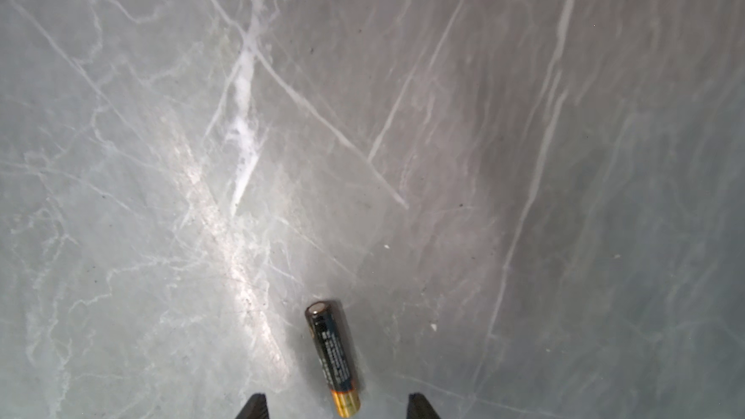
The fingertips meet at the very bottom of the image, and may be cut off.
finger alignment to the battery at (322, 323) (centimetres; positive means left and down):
[+0.6, -1.6]
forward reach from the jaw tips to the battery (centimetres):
2.0
